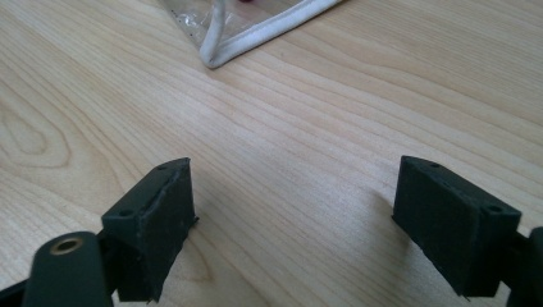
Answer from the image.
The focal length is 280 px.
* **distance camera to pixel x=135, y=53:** 14.6 centimetres.
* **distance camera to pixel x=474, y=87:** 13.5 centimetres.
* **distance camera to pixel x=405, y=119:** 12.5 centimetres.
